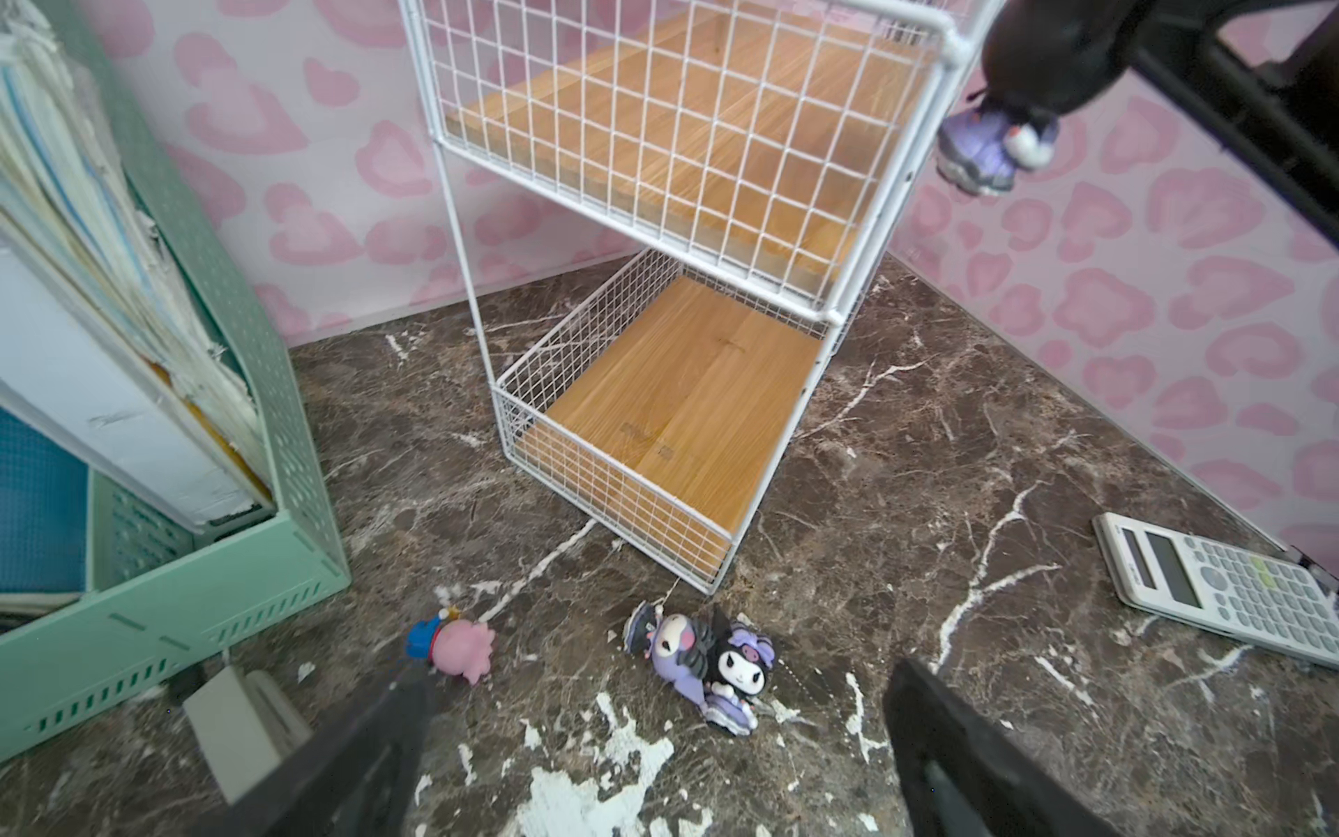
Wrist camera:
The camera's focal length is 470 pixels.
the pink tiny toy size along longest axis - 50 millimetres
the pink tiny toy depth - 286 millimetres
